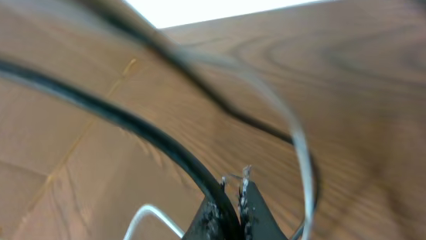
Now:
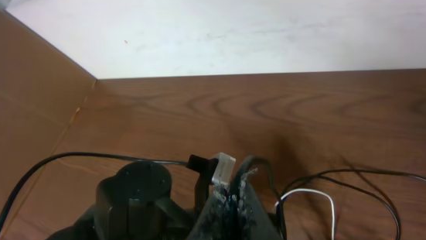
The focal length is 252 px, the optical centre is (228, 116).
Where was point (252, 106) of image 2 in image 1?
[329, 52]
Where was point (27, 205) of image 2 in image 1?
[73, 153]
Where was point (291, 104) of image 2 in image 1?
[418, 45]
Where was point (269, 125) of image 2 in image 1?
[356, 87]
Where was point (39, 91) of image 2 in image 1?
[93, 36]
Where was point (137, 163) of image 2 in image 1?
moved
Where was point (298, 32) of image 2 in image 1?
out of view
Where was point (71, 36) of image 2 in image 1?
out of view
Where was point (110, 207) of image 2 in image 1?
moved
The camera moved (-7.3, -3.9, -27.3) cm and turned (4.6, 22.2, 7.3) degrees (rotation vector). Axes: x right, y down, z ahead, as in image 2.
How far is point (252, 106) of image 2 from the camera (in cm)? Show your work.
Same point in image 1: (329, 52)
Lens distortion: small
Without the rotation = (329, 52) rotated by (-4.6, -22.2, -7.3) degrees = (219, 72)
Shift in y = 72 − 106 = -34 px
Pixels from centre = 72 − 116 = -44 px
Depth = (focal length × move down − pixels from centre × move ahead) ÷ shift = (252 × (-3.9) − (-44) × (-27.3)) ÷ (-34) = (-982.8 − 1201.2) ÷ (-34) = -2184 ÷ (-34) = 64.2 cm
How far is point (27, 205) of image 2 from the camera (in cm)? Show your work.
Same point in image 1: (73, 153)
Lens distortion: small
Without the rotation = (73, 153) rotated by (-4.6, -22.2, -7.3) degrees = (-111, 232)
Shift in x = -111 − 27 = -138 px
Pixels from centre = -111 − 228 = -339 px
Depth = (focal length × move right − pixels from centre × move ahead) ÷ shift = (252 × (-7.3) − (-339) × (-27.3)) ÷ (-138) = (-1839.6 − 9254.7) ÷ (-138) = -11094.3 ÷ (-138) = 80.4 cm
